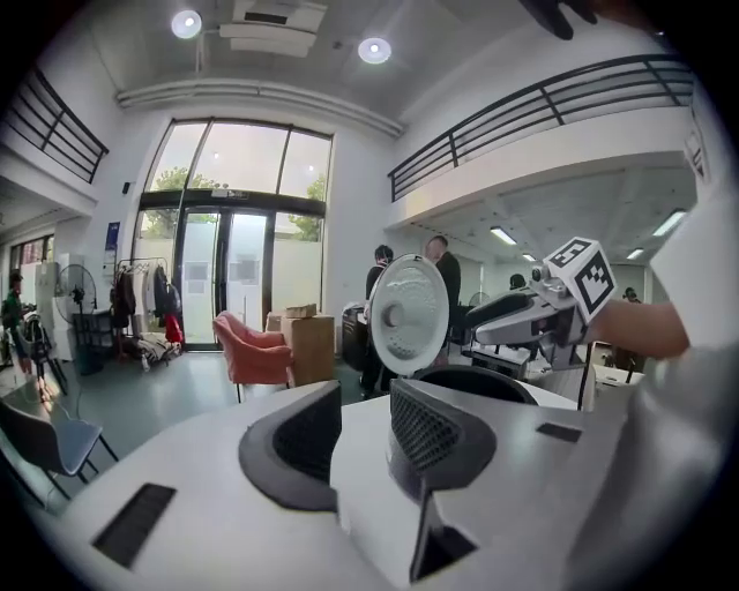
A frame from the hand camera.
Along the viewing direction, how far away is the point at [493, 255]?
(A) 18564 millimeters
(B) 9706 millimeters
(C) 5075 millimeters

(C)

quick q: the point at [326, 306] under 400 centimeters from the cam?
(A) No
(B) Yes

(B)

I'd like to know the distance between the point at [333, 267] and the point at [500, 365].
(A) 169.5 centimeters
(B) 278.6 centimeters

(B)

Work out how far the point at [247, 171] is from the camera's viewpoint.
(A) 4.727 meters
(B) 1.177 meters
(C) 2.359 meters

(C)

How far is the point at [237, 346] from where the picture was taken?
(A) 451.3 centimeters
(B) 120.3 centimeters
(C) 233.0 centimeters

(B)

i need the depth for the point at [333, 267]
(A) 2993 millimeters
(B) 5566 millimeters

(A)

